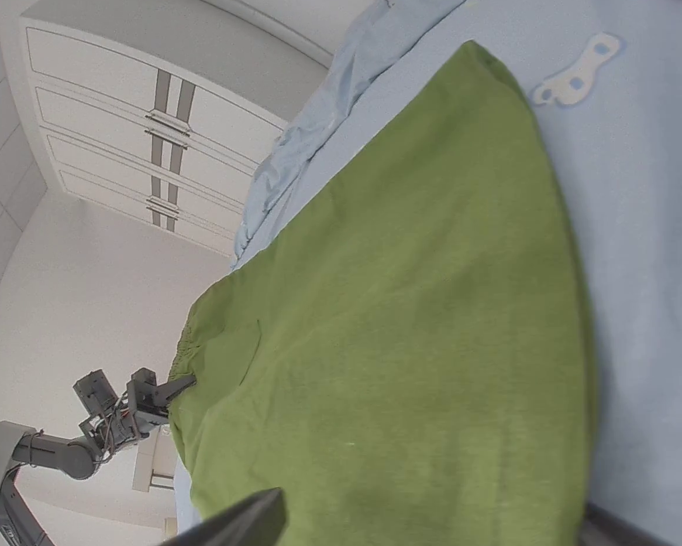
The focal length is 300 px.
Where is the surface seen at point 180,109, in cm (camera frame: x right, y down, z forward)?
(-74.0, -76.2, 128.9)

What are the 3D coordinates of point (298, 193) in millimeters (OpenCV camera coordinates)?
(-78, -146, 564)

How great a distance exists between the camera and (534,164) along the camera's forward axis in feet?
0.30

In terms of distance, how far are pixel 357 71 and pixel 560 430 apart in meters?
0.56

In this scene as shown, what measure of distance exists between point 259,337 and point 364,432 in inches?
8.74

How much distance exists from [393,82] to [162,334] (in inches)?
142.06

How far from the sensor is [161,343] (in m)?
3.17

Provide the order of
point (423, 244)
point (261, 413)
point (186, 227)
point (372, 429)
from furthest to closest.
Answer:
point (186, 227) → point (261, 413) → point (423, 244) → point (372, 429)

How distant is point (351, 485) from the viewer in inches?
3.28

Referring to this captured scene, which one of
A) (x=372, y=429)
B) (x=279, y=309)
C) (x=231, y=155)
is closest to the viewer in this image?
(x=372, y=429)

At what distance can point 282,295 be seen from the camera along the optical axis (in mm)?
261

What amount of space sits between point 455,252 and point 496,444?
0.214ft

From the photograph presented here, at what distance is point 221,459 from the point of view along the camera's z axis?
0.16m

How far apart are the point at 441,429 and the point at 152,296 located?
371.1cm

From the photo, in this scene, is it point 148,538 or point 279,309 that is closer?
point 279,309

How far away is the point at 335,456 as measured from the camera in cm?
9.6

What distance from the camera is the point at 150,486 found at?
248.3 centimetres

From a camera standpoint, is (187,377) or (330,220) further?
(187,377)

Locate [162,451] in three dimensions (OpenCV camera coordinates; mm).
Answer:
(-2046, 1820, 2759)

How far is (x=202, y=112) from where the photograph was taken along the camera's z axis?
1.29 m

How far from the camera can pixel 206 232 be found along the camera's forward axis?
2.31 m

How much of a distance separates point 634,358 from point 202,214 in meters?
2.32
